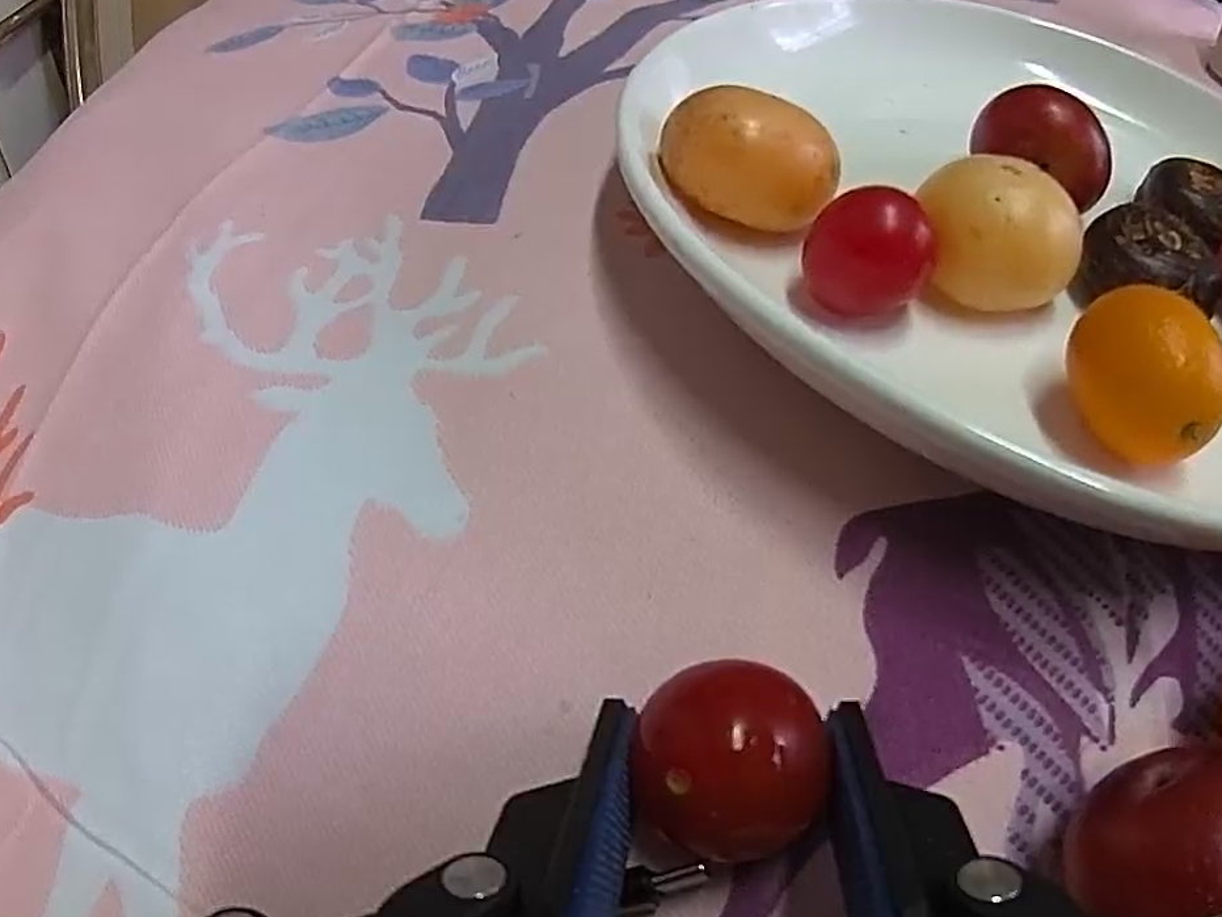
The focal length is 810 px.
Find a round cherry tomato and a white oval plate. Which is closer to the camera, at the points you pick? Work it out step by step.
Round cherry tomato: at (728, 753), depth: about 10.4 cm
White oval plate: at (896, 72), depth: about 25.1 cm
Depths: 10.4 < 25.1
Closer to the camera: round cherry tomato
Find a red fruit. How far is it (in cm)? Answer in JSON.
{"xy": [1180, 836], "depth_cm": 9.2}
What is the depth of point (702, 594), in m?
0.14
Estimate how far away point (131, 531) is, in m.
0.13
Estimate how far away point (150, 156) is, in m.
0.21
